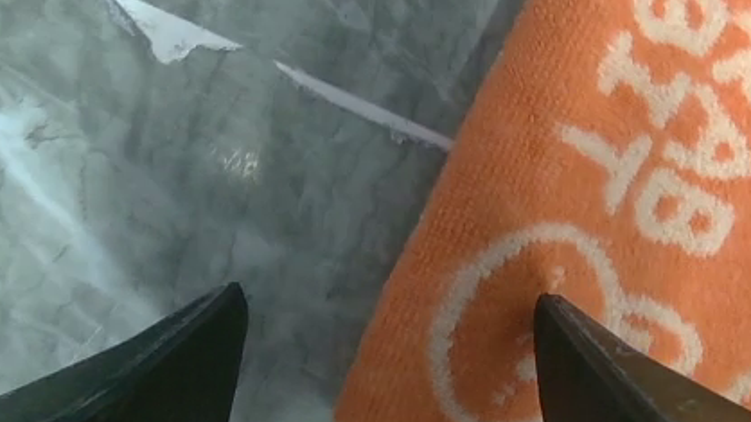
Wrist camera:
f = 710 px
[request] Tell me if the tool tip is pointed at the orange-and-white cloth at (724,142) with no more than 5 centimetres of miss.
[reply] No.
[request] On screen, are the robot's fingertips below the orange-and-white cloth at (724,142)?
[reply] Yes.
